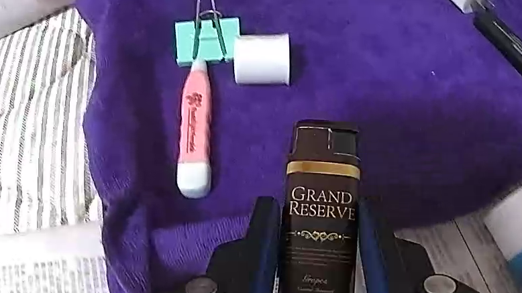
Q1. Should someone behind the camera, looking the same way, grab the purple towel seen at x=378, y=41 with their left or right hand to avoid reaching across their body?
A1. right

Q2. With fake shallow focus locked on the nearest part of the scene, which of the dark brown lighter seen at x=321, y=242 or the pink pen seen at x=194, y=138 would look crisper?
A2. the dark brown lighter

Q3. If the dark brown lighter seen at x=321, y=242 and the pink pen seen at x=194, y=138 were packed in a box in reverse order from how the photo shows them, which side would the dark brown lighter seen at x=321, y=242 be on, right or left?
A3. left

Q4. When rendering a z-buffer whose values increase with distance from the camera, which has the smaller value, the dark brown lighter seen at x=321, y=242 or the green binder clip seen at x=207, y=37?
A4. the dark brown lighter

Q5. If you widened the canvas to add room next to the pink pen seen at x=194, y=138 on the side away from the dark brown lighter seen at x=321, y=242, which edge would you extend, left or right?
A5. left

